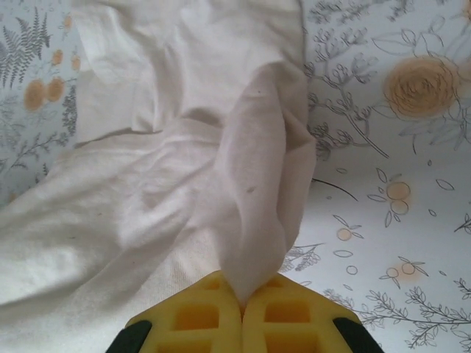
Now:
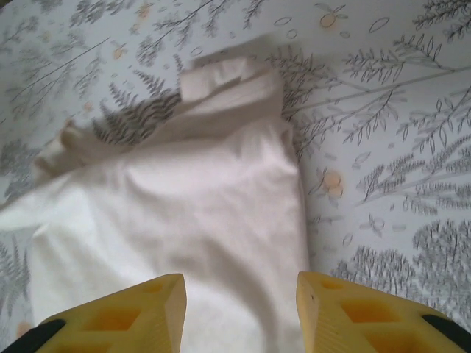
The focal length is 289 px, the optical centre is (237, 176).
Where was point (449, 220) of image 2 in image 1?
out of view
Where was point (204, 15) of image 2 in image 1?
out of view
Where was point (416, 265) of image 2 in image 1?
out of view
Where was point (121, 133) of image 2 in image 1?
out of view
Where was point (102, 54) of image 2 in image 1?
out of view
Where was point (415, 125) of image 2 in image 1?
out of view
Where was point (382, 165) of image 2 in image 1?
out of view
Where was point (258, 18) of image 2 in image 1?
out of view
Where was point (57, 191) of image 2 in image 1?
out of view
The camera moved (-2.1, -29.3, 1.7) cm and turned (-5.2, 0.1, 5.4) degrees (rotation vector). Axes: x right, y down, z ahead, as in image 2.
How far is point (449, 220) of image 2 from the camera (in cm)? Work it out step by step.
Same point in image 1: out of view, so can't triangulate
Estimated depth ≈ 15.1 cm
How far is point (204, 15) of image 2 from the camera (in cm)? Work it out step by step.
Same point in image 1: out of view, so can't triangulate
Estimated depth ≈ 21.1 cm
